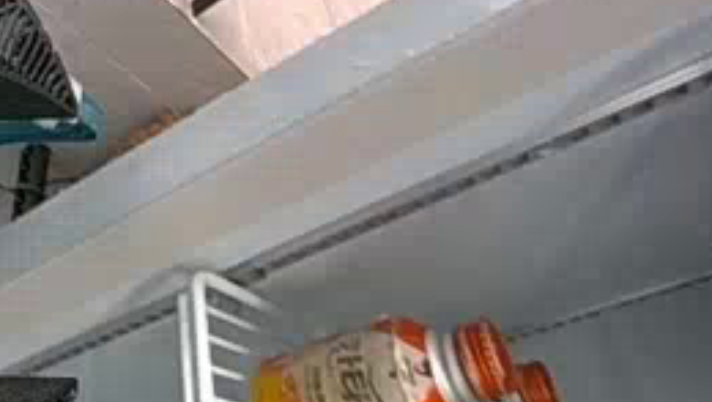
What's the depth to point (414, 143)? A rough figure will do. ~11in.
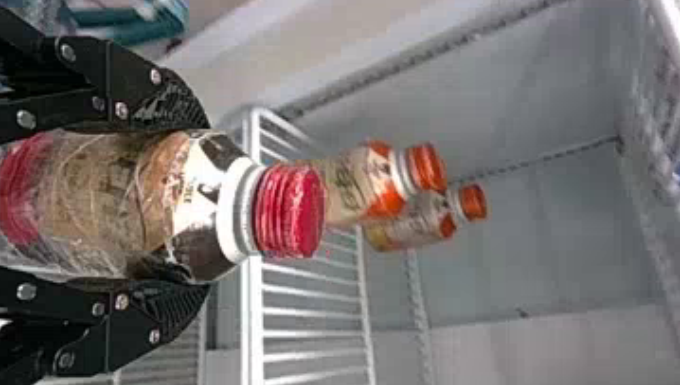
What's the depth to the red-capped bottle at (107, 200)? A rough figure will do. ~6in.
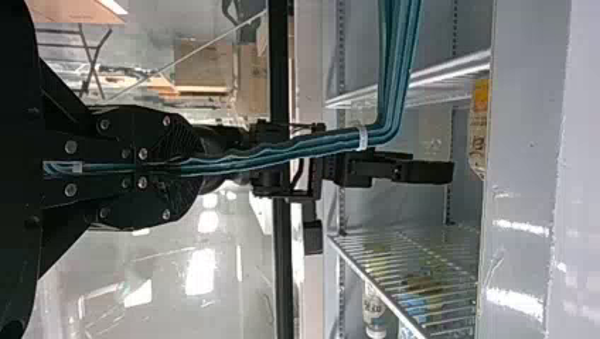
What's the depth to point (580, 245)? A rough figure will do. ~6in.
